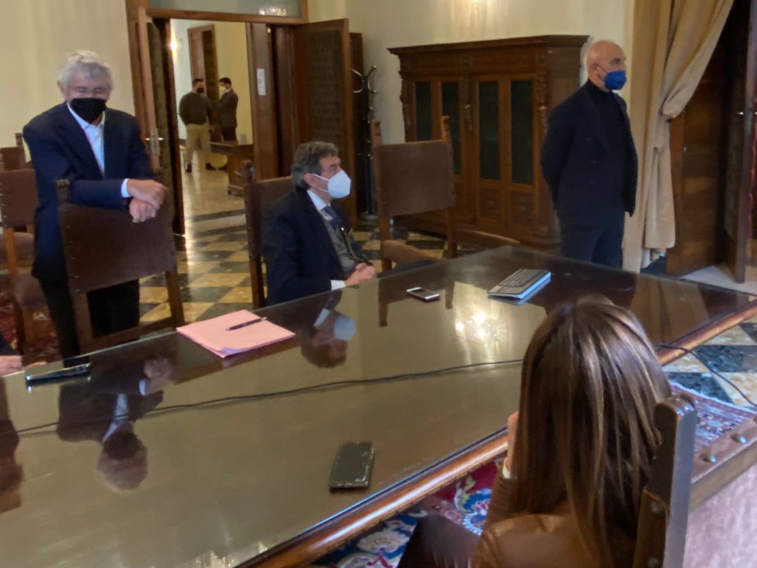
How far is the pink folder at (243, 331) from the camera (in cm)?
177.0
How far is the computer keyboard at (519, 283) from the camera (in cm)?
207.4
